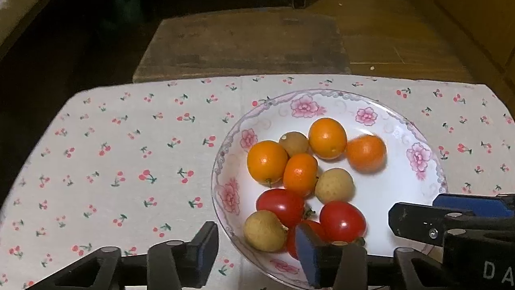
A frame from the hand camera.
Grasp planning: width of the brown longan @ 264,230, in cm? 2.9 centimetres
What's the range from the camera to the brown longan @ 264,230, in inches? About 7.4 inches from the camera.
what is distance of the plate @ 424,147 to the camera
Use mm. Looks like 233 millimetres.
